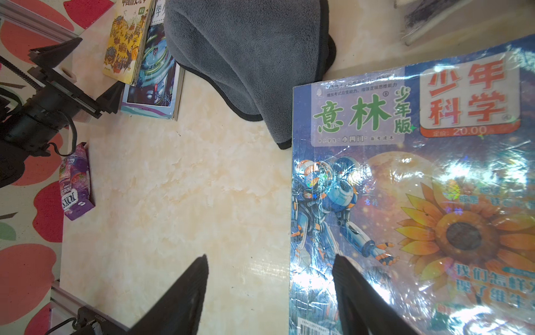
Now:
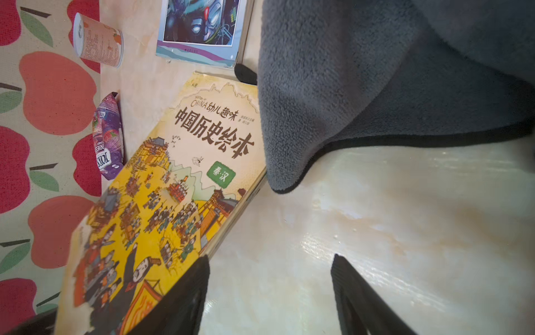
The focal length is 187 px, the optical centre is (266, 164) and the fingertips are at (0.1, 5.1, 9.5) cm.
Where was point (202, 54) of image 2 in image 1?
[153, 111]
